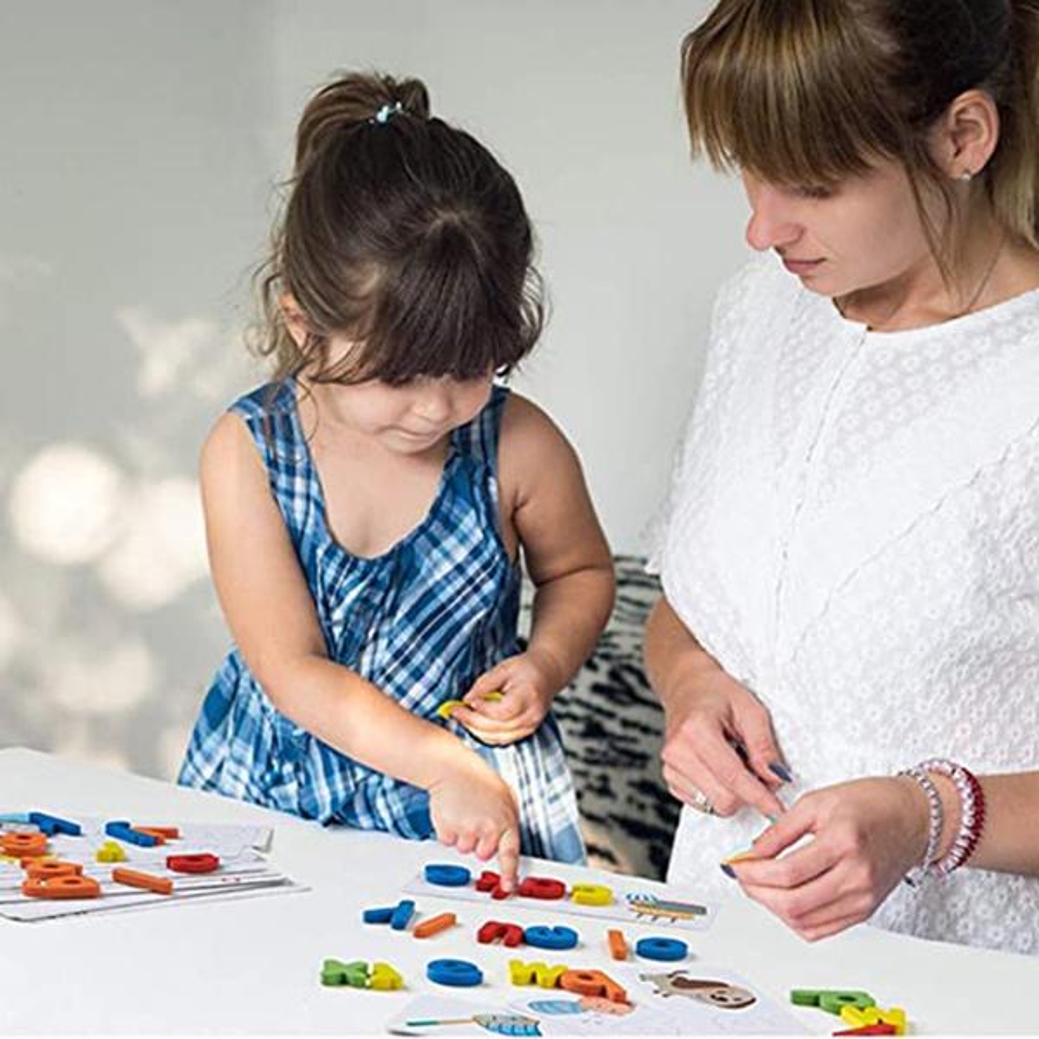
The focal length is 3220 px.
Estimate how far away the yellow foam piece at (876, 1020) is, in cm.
150.5
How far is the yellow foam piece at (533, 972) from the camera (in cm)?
154.5
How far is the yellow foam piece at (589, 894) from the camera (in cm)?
166.9
